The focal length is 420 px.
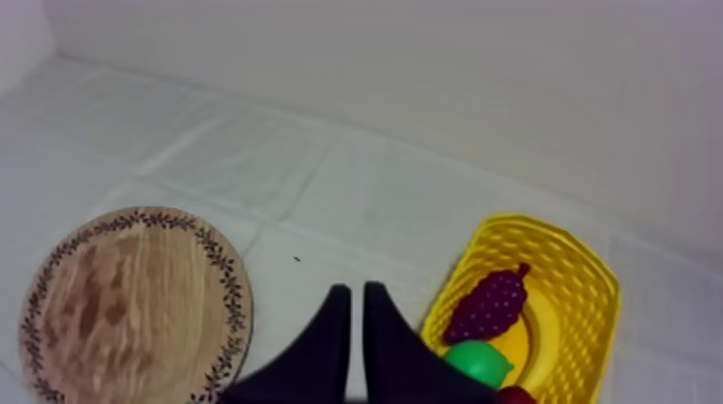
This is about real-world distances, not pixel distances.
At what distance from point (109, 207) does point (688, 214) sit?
86.7cm

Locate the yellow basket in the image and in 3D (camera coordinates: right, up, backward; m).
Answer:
(576, 297), at (0.235, -0.108, -0.436)

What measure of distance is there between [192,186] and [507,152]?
17.66 inches

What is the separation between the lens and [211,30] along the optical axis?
59.5 cm

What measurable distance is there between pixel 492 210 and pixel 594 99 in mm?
210

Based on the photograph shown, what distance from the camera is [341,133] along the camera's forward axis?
631mm

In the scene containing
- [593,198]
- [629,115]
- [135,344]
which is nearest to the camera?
[135,344]

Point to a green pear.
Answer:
(480, 363)

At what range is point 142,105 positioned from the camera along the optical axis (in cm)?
63.5

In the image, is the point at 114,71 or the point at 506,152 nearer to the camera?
the point at 506,152

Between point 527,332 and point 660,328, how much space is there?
0.226 meters

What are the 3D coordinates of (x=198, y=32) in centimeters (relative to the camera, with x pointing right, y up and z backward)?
(-28.8, 28.3, -60.6)

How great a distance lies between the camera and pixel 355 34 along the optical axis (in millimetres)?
537

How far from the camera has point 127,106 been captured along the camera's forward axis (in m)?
0.629

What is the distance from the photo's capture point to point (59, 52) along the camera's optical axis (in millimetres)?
730

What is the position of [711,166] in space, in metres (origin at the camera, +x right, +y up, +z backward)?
(0.496, 0.056, -0.463)

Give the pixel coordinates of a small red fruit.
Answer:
(518, 395)

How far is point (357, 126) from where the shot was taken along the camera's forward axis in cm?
64.1

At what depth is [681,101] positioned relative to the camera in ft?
1.406

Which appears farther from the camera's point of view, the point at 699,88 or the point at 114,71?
the point at 114,71
